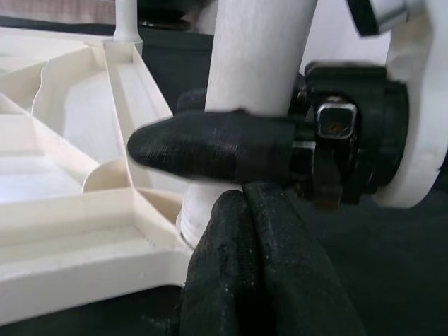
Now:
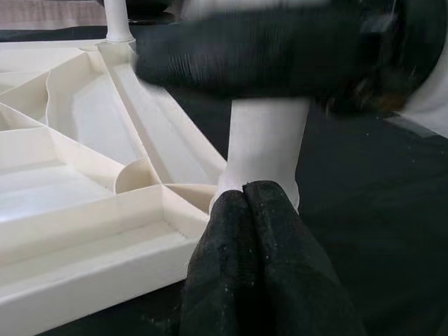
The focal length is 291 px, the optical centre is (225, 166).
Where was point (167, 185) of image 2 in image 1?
[138, 190]
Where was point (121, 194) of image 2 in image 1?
[88, 194]
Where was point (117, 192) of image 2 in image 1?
[85, 191]
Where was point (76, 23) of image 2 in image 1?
[93, 20]
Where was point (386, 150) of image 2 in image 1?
hidden
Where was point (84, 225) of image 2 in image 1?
[44, 220]
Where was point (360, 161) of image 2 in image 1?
hidden
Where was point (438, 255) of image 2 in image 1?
[417, 296]
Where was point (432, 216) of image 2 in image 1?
[416, 255]
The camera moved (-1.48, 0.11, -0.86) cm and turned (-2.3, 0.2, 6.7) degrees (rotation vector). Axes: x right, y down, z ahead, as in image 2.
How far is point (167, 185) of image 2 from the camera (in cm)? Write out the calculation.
Match in image 1: (138, 190)
Lens distortion: small
Without the rotation = (138, 190) rotated by (2.3, -0.2, -6.7) degrees = (140, 188)
Parallax in x = 140 − 167 = -27 px
Pixels from centre = 140 − 225 = -85 px
Depth = (focal length × move right − pixels from centre × move ahead) ÷ parallax = (291 × (-1.48) − (-85) × (-0.86)) ÷ (-27) = (-430.68 − 73.1) ÷ (-27) = -503.78 ÷ (-27) = 18.7 cm
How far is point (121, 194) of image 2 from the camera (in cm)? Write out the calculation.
Match in image 1: (88, 194)
Lens distortion: small
Without the rotation = (88, 194) rotated by (2.3, -0.2, -6.7) degrees = (91, 198)
Parallax in x = 91 − 121 = -30 px
Pixels from centre = 91 − 225 = -134 px
Depth = (focal length × move right − pixels from centre × move ahead) ÷ parallax = (291 × (-1.48) − (-134) × (-0.86)) ÷ (-30) = (-430.68 − 115.24) ÷ (-30) = -545.92 ÷ (-30) = 18.2 cm
